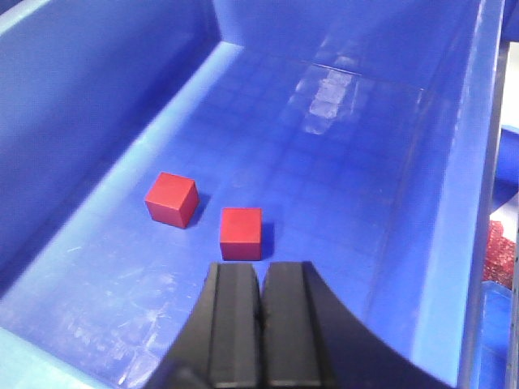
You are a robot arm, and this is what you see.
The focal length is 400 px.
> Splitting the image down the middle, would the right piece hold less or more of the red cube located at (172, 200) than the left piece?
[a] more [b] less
b
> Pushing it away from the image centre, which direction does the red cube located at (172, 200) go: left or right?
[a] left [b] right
a
